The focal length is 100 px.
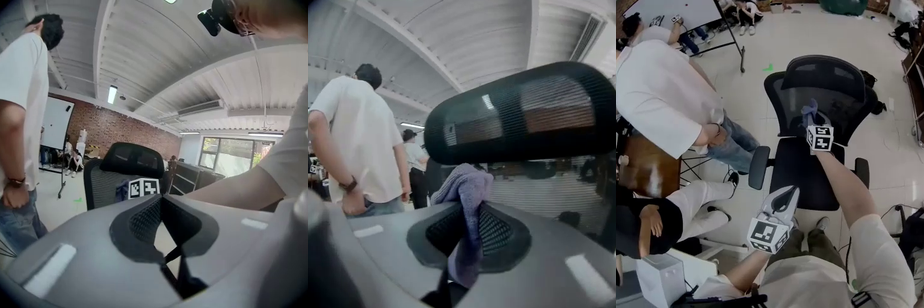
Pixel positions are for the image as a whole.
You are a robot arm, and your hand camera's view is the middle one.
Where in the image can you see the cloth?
(466, 185)

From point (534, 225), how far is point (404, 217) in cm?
9.1

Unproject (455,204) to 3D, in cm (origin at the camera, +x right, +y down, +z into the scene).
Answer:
(-0.7, 5.1, 9.0)

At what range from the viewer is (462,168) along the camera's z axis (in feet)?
0.332

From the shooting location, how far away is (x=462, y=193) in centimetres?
9.2

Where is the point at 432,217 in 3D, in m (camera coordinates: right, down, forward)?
(-0.023, 0.048, 0.065)

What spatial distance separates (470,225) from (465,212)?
0.016 metres

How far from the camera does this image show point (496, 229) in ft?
0.212

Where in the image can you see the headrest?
[525, 115]

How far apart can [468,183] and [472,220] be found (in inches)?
1.54

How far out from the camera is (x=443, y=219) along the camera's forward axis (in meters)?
0.068

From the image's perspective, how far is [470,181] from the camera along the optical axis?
9.2cm

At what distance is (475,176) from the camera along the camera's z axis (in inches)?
3.69

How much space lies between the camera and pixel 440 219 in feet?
0.216

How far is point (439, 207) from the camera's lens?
8.3 centimetres
